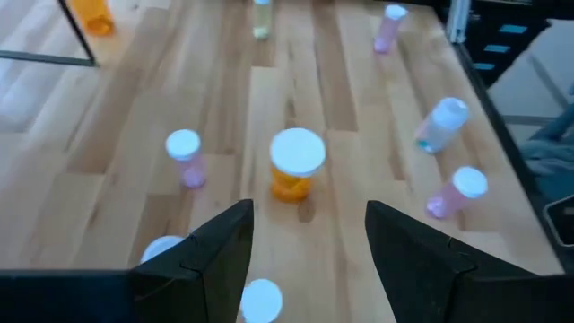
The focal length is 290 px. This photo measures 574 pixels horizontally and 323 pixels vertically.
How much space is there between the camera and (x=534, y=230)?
0.297 m

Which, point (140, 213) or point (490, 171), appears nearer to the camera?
point (140, 213)

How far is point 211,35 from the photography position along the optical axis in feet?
1.341

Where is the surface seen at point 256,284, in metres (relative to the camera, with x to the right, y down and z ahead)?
(-0.021, 0.077, 0.184)

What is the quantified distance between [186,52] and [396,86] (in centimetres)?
28.6

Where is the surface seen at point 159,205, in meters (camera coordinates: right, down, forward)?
(-0.121, 0.039, 0.269)

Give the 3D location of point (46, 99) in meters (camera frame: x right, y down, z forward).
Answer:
(-0.269, -0.072, 0.319)

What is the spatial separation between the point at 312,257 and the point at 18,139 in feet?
1.029

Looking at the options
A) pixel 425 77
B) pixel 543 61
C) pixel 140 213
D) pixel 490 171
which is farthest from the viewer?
pixel 543 61

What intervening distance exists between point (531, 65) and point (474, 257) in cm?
237.9

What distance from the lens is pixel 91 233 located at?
9.81 inches

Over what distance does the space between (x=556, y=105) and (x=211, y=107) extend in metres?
2.080

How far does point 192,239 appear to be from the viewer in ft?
0.235

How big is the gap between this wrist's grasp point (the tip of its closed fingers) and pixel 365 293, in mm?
175

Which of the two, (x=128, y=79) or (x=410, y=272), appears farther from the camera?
(x=128, y=79)

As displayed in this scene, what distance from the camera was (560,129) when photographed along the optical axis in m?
0.703

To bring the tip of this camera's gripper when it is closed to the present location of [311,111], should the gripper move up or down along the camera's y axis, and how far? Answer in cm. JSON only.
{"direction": "up", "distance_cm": 8.2}

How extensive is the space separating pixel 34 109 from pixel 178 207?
20.4cm

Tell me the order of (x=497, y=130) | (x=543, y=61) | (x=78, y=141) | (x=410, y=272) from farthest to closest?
(x=543, y=61) → (x=497, y=130) → (x=78, y=141) → (x=410, y=272)

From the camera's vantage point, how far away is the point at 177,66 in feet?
1.207

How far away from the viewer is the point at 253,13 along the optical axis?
0.448 metres

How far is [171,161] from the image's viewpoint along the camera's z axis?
0.295 metres

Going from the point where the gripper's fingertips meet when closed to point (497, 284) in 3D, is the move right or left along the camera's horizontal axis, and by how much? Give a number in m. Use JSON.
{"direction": "right", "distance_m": 0.027}

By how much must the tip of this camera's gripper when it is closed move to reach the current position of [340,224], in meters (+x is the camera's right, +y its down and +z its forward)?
(0.039, 0.039, 0.169)

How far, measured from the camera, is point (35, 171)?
0.273 m

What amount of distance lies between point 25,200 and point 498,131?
51.8 cm

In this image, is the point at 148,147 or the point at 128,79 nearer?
the point at 148,147
